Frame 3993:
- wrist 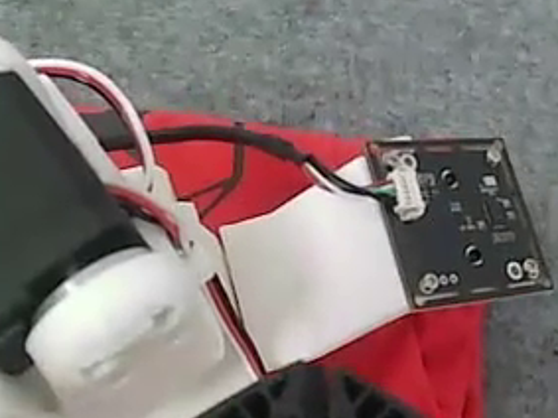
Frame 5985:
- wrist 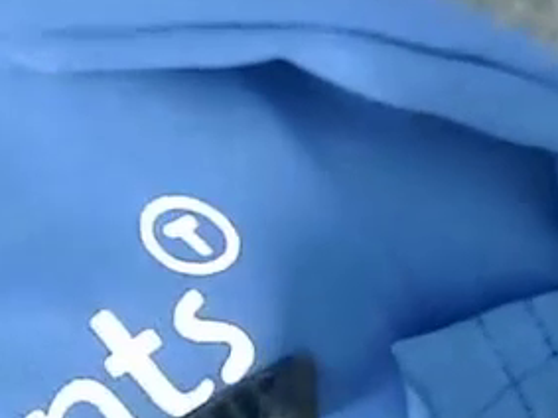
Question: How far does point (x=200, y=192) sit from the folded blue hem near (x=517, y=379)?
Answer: 1.9 inches

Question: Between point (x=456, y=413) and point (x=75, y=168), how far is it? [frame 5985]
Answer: 2.3 inches

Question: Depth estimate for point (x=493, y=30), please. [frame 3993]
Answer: 15.8 inches

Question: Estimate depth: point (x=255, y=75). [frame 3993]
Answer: 15.0 inches

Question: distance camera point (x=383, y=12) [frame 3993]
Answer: 15.8 inches

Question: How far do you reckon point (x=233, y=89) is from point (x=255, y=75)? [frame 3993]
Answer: 0.5 inches

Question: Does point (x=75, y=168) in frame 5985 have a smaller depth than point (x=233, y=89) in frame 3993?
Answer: Yes

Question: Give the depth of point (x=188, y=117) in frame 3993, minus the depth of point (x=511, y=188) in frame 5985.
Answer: 10.0 inches

